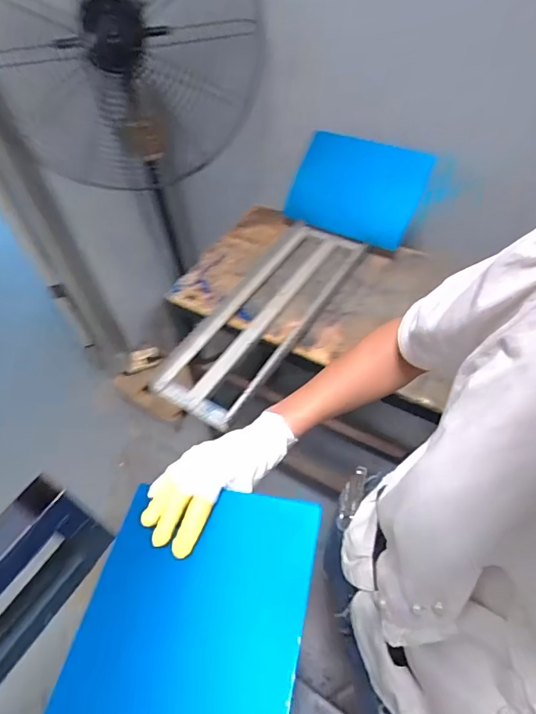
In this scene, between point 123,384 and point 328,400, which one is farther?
point 123,384

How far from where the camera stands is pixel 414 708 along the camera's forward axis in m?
0.375

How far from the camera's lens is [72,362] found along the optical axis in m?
1.860

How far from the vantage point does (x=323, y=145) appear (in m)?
1.044

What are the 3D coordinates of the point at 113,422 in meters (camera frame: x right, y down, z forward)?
(-0.727, 0.307, 2.050)

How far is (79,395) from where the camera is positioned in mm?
1941

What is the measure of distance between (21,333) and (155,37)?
4.064 ft

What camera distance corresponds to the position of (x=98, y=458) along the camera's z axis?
2045 millimetres

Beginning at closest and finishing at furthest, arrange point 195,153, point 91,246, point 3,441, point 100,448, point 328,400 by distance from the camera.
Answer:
point 328,400 → point 195,153 → point 91,246 → point 3,441 → point 100,448

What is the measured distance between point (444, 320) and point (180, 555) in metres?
0.305

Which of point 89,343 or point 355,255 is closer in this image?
point 355,255

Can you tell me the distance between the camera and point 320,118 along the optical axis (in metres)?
1.308

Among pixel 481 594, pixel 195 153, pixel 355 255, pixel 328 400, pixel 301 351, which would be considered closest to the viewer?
pixel 481 594

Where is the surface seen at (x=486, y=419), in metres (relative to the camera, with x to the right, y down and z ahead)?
(0.134, 0.039, 0.267)

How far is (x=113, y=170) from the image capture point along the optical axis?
112.9cm

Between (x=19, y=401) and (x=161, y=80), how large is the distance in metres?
1.413

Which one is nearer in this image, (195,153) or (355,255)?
(355,255)

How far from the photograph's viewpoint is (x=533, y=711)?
19.8 cm

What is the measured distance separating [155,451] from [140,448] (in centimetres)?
5.5

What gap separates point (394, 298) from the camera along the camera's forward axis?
0.936 metres

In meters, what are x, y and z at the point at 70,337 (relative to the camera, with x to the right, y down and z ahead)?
(-0.813, -0.082, 1.794)

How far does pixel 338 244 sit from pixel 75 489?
5.479 feet

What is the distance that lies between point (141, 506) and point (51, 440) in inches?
67.38
